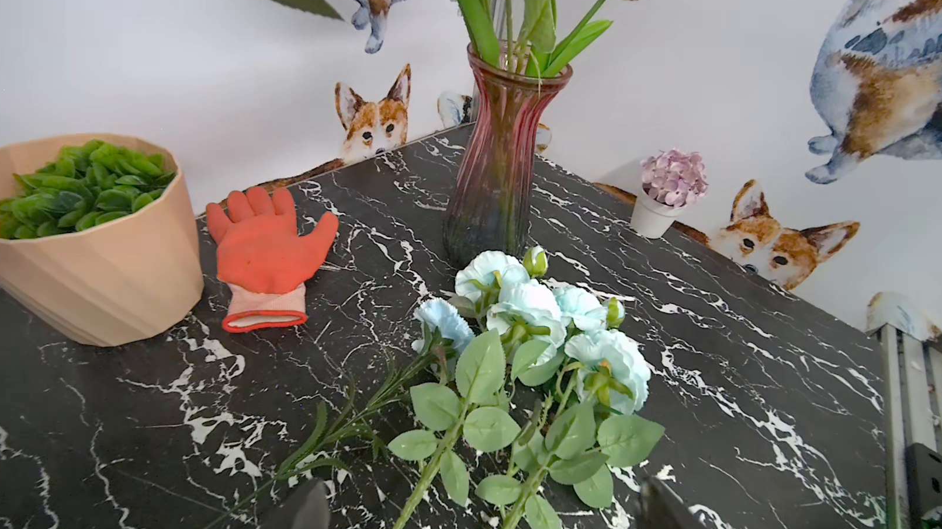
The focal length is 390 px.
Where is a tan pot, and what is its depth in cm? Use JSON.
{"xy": [108, 281], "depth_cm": 27.7}
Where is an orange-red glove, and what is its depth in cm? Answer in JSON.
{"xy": [269, 260], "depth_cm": 39.1}
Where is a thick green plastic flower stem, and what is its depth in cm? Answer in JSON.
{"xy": [452, 435], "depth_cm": 27.5}
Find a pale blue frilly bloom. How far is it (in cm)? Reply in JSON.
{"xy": [603, 345], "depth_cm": 33.5}
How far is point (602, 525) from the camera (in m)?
0.30
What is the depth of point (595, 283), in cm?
49.1
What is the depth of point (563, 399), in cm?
33.9
